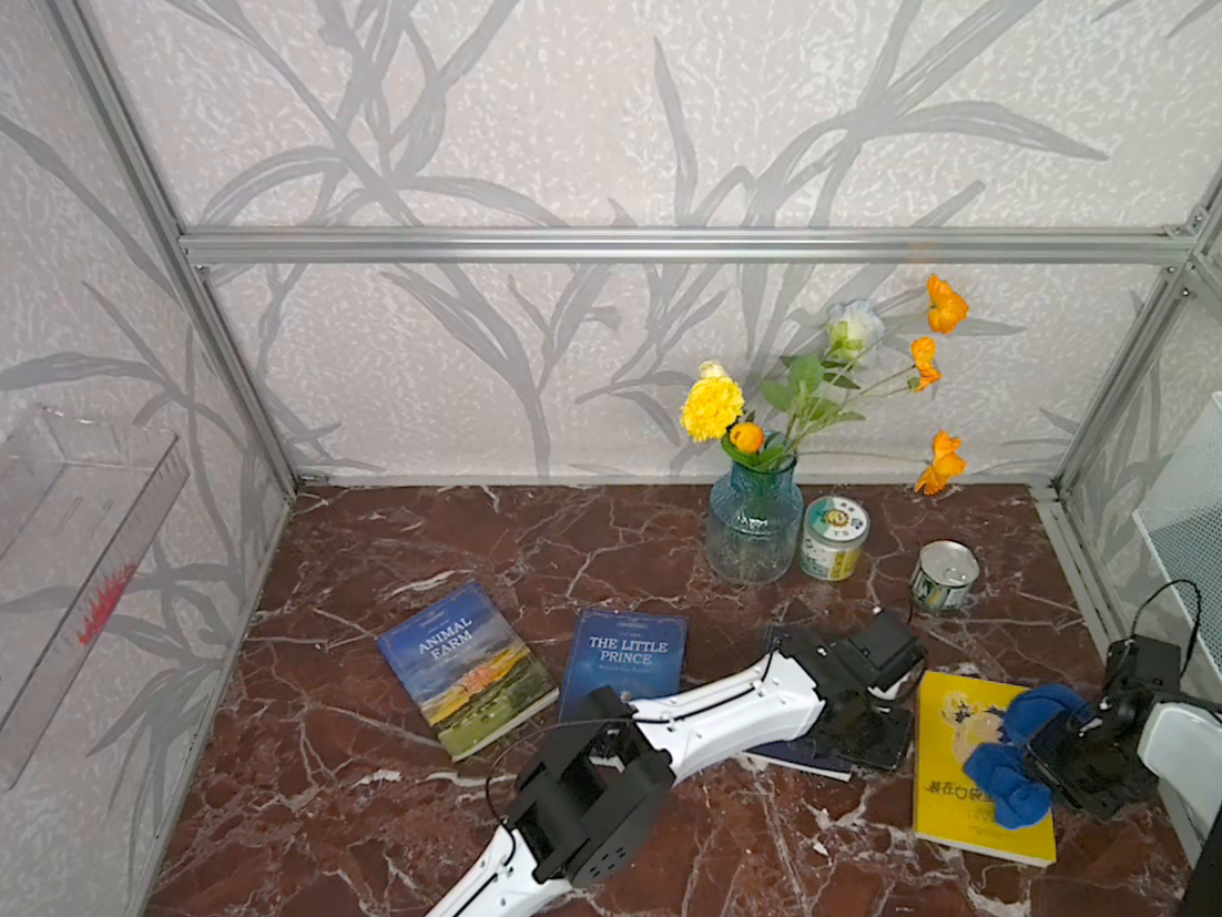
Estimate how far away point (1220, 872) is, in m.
0.467
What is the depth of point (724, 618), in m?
1.081
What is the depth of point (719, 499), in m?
1.059
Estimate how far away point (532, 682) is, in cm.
99.2
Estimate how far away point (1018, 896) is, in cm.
85.8
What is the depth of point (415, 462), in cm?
125.4
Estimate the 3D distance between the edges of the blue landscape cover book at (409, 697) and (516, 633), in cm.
15.1
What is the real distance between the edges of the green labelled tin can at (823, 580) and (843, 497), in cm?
11.5
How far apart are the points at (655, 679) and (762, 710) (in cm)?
34.9
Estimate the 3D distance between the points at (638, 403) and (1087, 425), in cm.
65.2
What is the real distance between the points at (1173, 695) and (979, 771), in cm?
28.6
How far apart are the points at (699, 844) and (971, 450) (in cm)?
73.8
